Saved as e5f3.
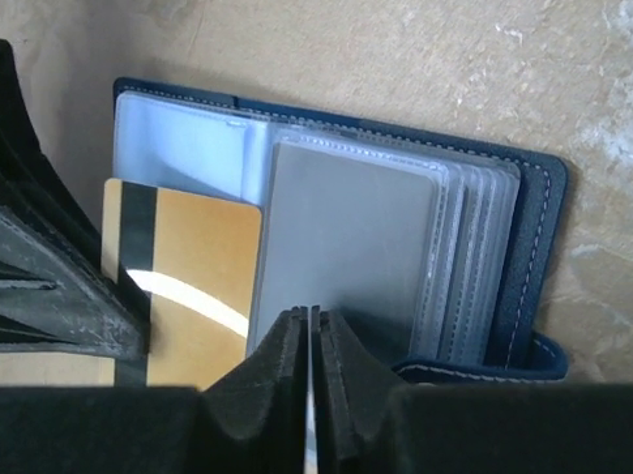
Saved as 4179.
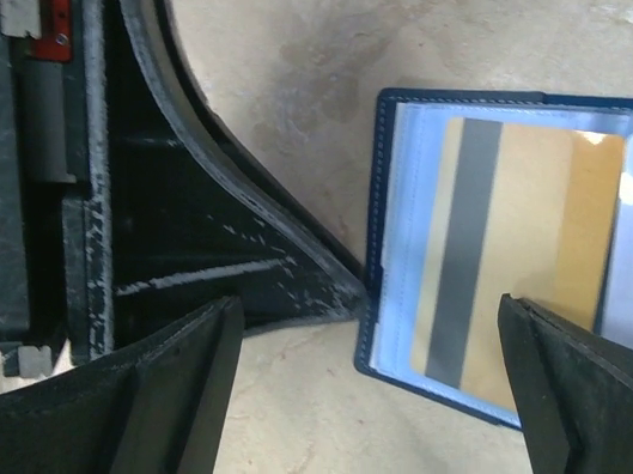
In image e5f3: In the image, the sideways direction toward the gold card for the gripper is left.
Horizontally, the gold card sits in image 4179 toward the right.
